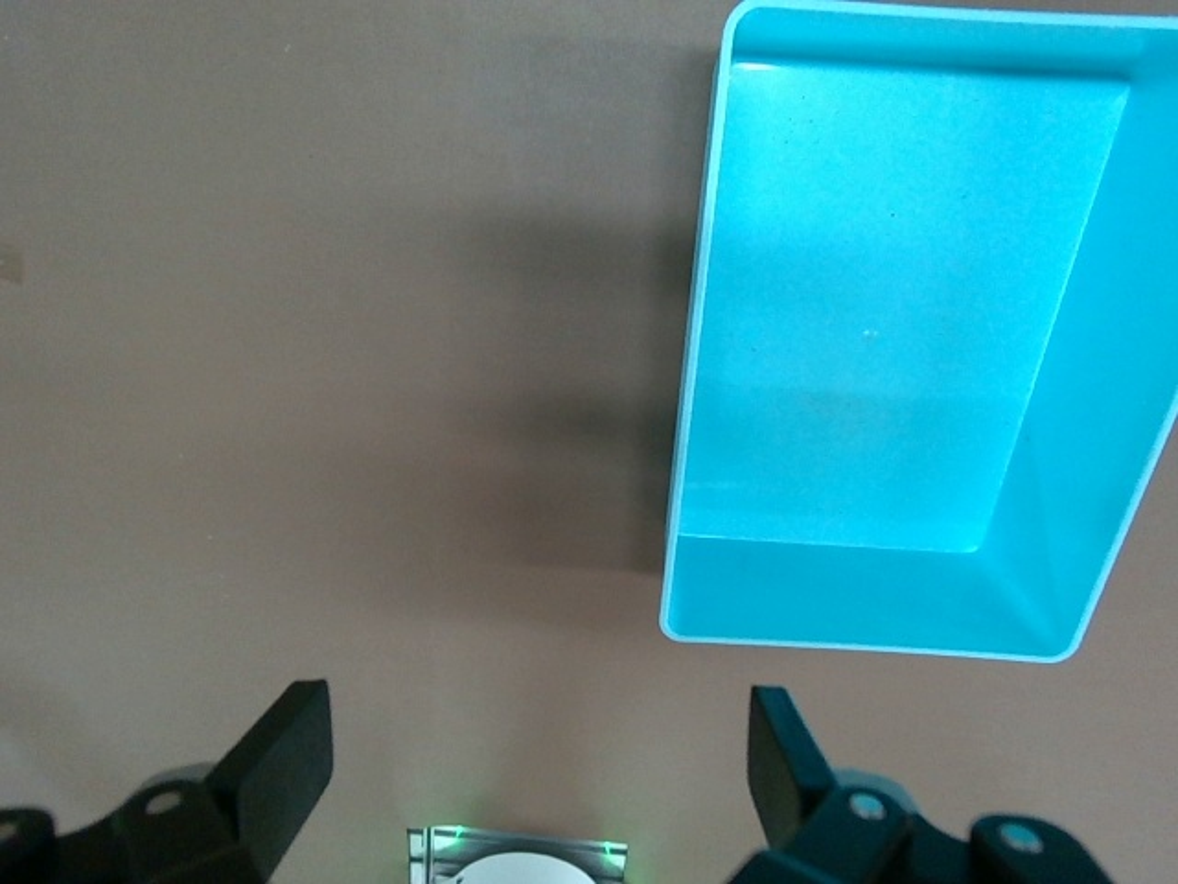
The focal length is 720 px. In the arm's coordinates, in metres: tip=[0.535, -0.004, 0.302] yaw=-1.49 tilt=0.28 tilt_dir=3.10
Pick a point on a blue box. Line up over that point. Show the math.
Blue box: pixel (930, 367)
Going straight down, the gripper lands at: (588, 352)
Offset right in the image ≈ 0.216 m
Offset up in the image ≈ -0.009 m
Image right, in the arm's axes = (cos(yaw), sin(yaw)) = (cos(-1.49), sin(-1.49)) = (0.081, -0.997)
Image up, in the arm's axes = (-sin(yaw), cos(yaw)) = (0.997, 0.081)
Move = offset right × image right + offset up × image up = 0.216 × (0.081, -0.997) + (-0.009) × (0.997, 0.081) = (0.009, -0.216) m
Goal = tip + move = (0.535, -0.004) + (0.009, -0.216) = (0.544, -0.220) m
Distance to move = √(0.009² + (-0.216)²) = 0.216 m
Lined up before the move (within 0.02 m)? 0.216 ≥ 0.02, so no
